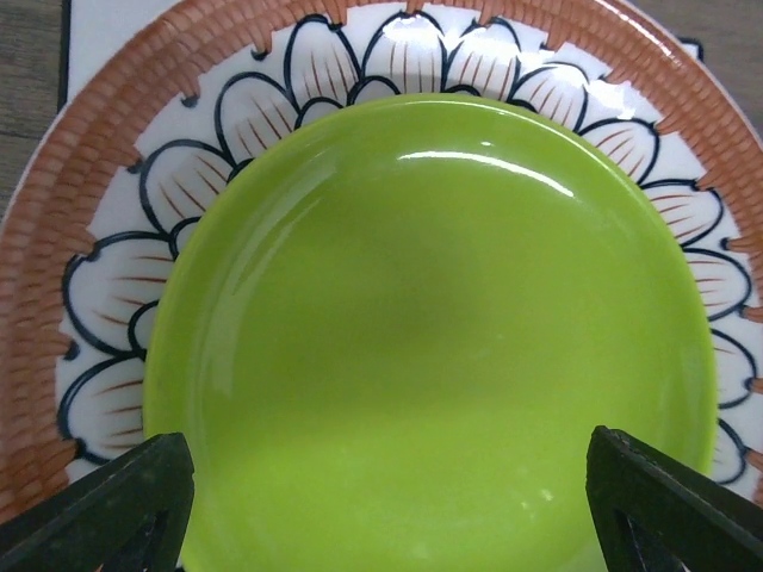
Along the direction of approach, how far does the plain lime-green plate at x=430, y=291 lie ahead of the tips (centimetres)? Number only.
4.6
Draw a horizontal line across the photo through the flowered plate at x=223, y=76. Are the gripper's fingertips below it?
yes
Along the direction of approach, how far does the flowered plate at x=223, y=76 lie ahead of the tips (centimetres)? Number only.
5.1
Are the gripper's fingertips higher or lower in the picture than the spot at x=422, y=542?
higher
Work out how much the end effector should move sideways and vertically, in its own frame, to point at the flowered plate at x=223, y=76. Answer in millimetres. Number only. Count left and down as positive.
40, -71
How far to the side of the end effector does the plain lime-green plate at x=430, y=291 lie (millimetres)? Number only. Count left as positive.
-12
